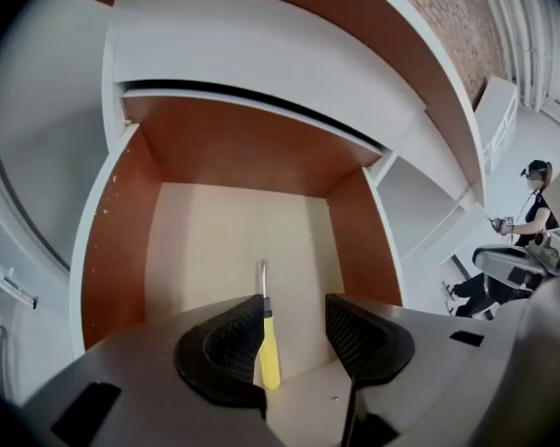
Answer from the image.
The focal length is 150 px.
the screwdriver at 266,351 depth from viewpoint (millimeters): 145
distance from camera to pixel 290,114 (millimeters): 118
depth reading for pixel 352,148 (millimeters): 155
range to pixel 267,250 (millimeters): 202
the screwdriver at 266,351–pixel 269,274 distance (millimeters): 95
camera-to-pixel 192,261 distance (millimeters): 167
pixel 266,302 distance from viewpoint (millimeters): 176
